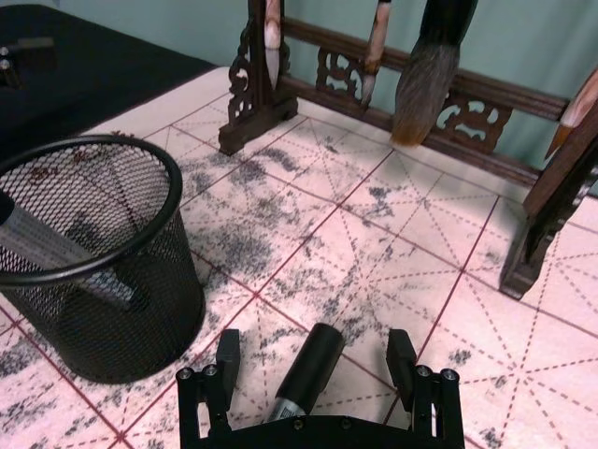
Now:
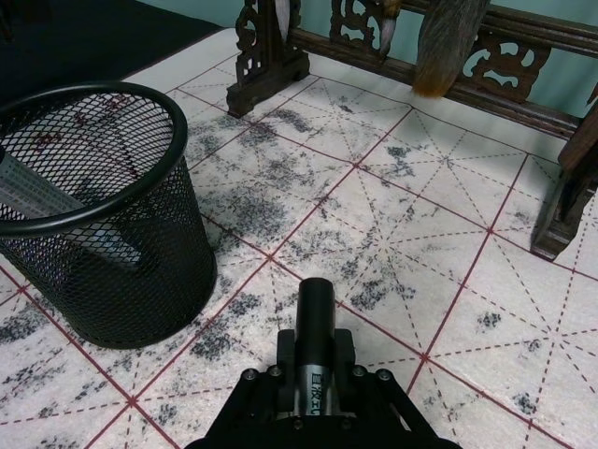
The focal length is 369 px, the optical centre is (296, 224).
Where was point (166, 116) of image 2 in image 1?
[163, 168]
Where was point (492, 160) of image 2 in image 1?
[466, 201]
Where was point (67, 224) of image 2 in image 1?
[72, 275]
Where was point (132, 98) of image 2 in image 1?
[131, 150]
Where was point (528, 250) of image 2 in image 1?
[497, 289]
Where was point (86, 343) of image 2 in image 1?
[77, 378]
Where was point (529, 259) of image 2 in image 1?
[497, 298]
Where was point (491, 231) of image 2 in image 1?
[463, 271]
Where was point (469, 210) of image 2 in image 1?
[443, 249]
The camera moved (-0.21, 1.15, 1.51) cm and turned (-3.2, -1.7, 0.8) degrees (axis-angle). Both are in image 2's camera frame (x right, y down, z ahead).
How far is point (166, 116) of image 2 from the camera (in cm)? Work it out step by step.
Same point in image 1: (163, 168)
Lens distortion: small
With the camera's turn undone = (163, 168) rotated by (3.2, 1.7, -0.8) degrees = (173, 149)
Disparity in y = 149 - 116 = 33 px
Pixels from centre = 149 - 224 = -75 px
Depth = (focal length * move down - pixels from centre * move ahead) / disparity = (369 * 1.15 - (-75) * 1.51) / 33 = (424.35 - (-113.25)) / 33 = 537.6 / 33 = 16.3 cm
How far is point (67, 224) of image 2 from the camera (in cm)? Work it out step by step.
Same point in image 1: (72, 275)
Lens distortion: small
With the camera's turn undone = (72, 275) rotated by (3.2, 1.7, -0.8) degrees = (89, 256)
Disparity in y = 256 - 224 = 32 px
Pixels from centre = 256 - 224 = 32 px
Depth = (focal length * move down - pixels from centre * move ahead) / disparity = (369 * 1.15 - 32 * 1.51) / 32 = (424.35 - 48.32) / 32 = 376.03 / 32 = 11.8 cm
